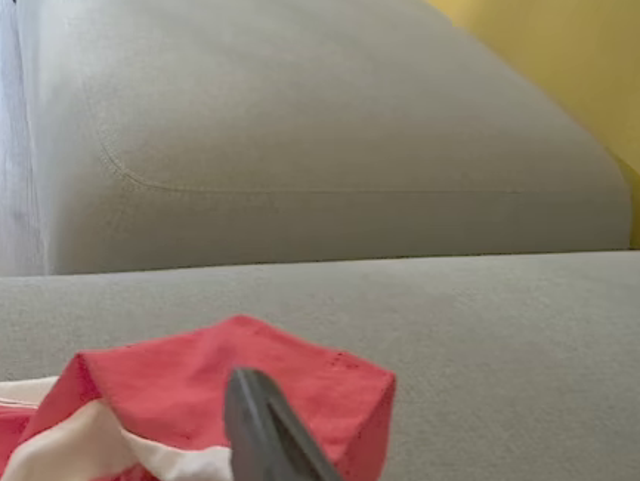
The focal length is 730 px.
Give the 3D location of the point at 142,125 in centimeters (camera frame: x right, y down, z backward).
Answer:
(-16.4, -11.1, -69.3)

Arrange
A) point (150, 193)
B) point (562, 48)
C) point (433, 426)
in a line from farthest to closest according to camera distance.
1. point (562, 48)
2. point (150, 193)
3. point (433, 426)

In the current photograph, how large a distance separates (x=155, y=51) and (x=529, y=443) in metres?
0.56

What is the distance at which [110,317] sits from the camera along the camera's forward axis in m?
0.46

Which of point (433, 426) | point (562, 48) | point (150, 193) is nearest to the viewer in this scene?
point (433, 426)

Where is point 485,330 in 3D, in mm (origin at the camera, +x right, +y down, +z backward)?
(99, 59, -525)

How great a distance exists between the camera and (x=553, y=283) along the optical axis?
0.60 metres

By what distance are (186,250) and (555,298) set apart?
0.27 metres

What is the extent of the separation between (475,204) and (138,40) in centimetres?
39.5

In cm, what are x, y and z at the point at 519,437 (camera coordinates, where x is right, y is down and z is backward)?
(10.2, 10.7, -44.8)

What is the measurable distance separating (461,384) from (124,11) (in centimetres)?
64.5

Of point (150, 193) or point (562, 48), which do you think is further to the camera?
point (562, 48)

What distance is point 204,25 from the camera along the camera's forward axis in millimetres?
887

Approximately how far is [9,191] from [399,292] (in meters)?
0.80

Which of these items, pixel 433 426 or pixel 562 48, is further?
pixel 562 48

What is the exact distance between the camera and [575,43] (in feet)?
3.01

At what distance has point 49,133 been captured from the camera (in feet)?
2.47

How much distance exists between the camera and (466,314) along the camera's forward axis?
1.765ft

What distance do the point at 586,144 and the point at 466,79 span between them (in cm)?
14.0

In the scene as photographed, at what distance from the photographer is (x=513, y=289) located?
22.75 inches

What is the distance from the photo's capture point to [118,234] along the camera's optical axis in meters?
0.64

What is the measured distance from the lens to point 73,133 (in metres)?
0.71
